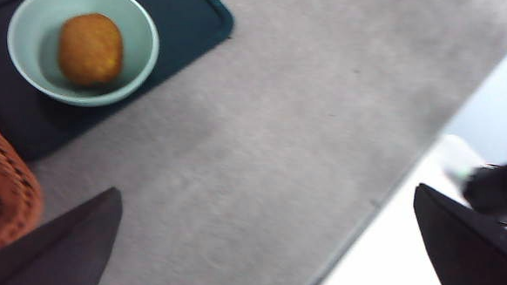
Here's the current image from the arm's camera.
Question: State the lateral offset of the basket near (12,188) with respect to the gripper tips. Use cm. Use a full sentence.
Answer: Lining my fingers up with the basket near (12,188) takes a sideways move of 19.2 cm left.

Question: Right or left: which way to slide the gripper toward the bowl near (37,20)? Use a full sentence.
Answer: To reach the bowl near (37,20), the hand has to go left.

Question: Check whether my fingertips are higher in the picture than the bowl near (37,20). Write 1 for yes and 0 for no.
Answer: 0.

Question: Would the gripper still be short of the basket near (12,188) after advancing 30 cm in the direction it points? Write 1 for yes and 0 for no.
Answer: 0

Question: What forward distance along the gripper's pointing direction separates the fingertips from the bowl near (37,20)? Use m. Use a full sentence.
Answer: To be level with the bowl near (37,20), the gripper must still advance 0.266 m.

